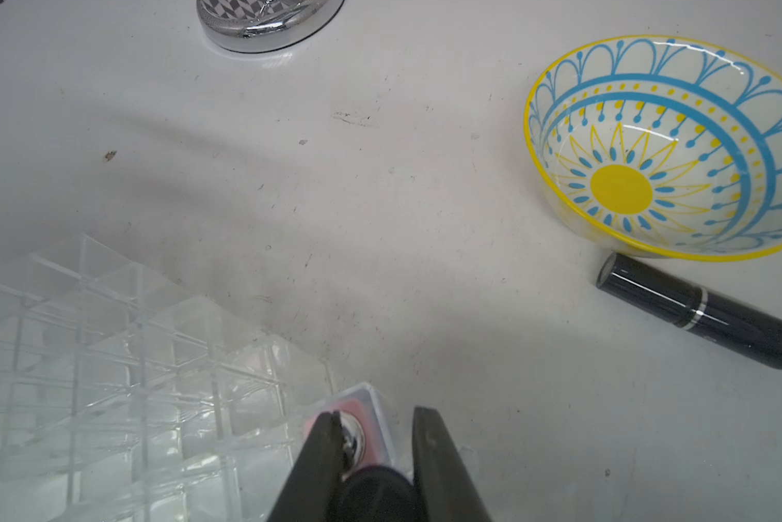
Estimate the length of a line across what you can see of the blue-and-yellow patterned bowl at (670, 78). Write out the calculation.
Actual size ≈ 10.5 cm
Edges: (674, 37), (674, 257)
Size in the image = 257 - 37 = 220 px
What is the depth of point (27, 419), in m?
0.19
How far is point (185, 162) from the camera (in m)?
0.26
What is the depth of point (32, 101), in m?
0.32
